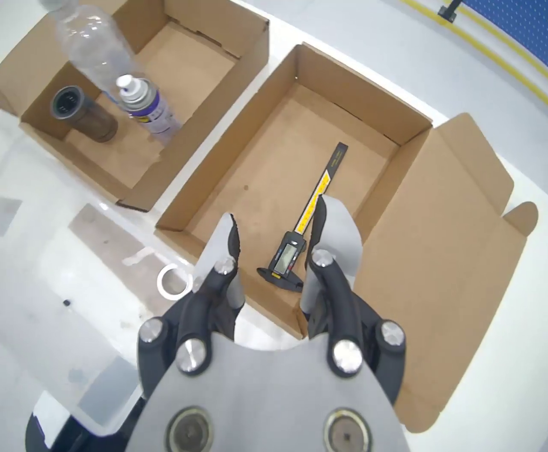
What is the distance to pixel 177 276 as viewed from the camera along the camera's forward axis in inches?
11.34

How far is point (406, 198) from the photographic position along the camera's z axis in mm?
249

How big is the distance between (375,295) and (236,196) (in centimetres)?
22.5

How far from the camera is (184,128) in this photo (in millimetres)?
255

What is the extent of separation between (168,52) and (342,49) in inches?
55.21

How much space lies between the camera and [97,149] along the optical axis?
0.310 metres

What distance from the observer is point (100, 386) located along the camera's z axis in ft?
0.875

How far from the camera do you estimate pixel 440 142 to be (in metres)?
0.261

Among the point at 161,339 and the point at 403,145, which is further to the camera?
the point at 403,145

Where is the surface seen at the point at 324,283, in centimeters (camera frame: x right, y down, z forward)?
(1.9, 2.6, 7.9)

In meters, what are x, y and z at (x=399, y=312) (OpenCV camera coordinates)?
(0.156, 0.118, 0.250)

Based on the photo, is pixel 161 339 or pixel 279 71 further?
pixel 279 71

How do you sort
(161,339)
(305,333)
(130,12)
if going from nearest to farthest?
1. (161,339)
2. (305,333)
3. (130,12)

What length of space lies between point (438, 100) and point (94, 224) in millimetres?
1830

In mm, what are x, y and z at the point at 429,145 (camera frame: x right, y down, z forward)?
(200, -94, 257)

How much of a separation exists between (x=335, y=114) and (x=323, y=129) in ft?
0.113

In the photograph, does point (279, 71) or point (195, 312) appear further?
point (279, 71)

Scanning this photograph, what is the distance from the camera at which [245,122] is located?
0.911 ft

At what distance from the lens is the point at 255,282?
28.9 centimetres

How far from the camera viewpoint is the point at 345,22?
1321 mm

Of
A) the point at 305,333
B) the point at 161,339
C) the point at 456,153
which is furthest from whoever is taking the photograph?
the point at 456,153

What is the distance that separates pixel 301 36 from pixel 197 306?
0.454 m

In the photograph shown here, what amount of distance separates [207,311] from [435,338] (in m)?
0.349
